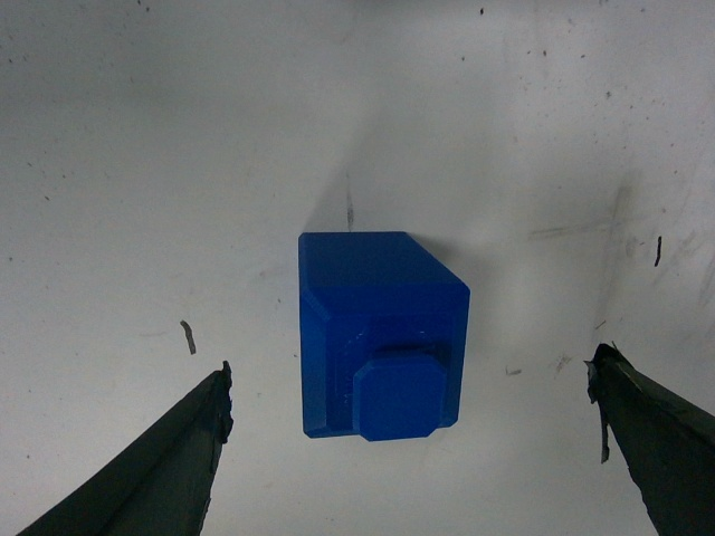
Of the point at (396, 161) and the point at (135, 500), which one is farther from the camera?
point at (396, 161)
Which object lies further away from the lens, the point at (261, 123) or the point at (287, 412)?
point at (287, 412)
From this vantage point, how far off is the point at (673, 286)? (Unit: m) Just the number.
0.212
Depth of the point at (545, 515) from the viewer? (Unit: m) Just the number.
0.243
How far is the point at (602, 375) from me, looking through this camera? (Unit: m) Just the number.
0.099
